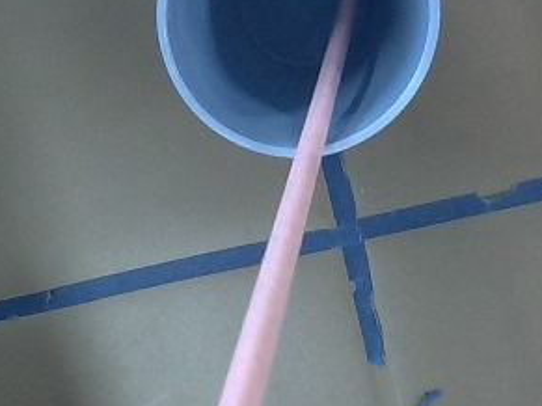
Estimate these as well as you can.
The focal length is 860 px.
The surface at (446, 13) is at a depth of 0.340m.
The z-distance from the camera to the surface at (177, 168) is 0.367m.
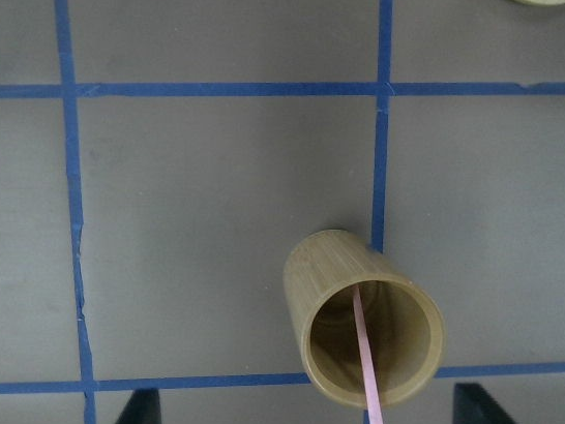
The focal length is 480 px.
The surface at (103, 275) is at a depth of 0.377m.
The z-distance from the camera to the surface at (408, 285) is 0.264m.
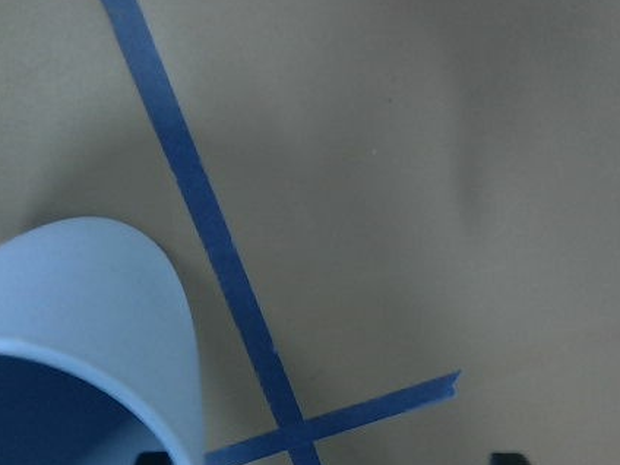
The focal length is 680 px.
The surface at (132, 452) is at a depth of 0.192m.
The z-distance from the camera to the surface at (502, 266) is 0.236m.
